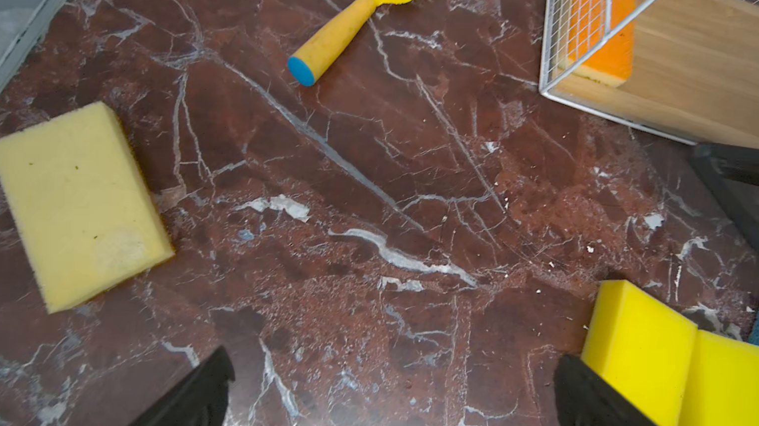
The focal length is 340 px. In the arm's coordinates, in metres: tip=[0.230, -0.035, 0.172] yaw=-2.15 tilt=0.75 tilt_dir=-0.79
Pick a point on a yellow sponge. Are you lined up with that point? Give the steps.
Yellow sponge: at (728, 410)
Where the gripper would land if lowered vertically: (344, 317)
Error right in the image ≈ 0.297 m
Error up in the image ≈ -0.067 m
Image right, in the arm's axes = (cos(yaw), sin(yaw)) = (cos(-2.15), sin(-2.15)) = (-0.547, -0.837)
Image up, in the arm's axes = (-sin(yaw), cos(yaw)) = (0.837, -0.547)
Move = error right × image right + error up × image up = 0.297 × (-0.547, -0.837) + (-0.067) × (0.837, -0.547) = (-0.219, -0.212) m
Target = tip + move = (0.230, -0.035) + (-0.219, -0.212) = (0.011, -0.247) m
Distance to move = √((-0.219)² + (-0.212)²) = 0.305 m
Lined up (within 0.02 m)? 0.305 ≥ 0.02, so no
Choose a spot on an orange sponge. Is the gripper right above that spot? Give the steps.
Orange sponge: at (606, 66)
Where the gripper would land if lowered vertically: (344, 317)
Error right in the image ≈ 0.235 m
Error up in the image ≈ 0.206 m
Image right, in the arm's axes = (cos(yaw), sin(yaw)) = (cos(-2.15), sin(-2.15)) = (-0.547, -0.837)
Image up, in the arm's axes = (-sin(yaw), cos(yaw)) = (0.837, -0.547)
Move = error right × image right + error up × image up = 0.235 × (-0.547, -0.837) + 0.206 × (0.837, -0.547) = (0.044, -0.309) m
Target = tip + move = (0.230, -0.035) + (0.044, -0.309) = (0.274, -0.344) m
Distance to move = √(0.044² + (-0.309)²) = 0.312 m
Lined up (within 0.02 m)? 0.312 ≥ 0.02, so no
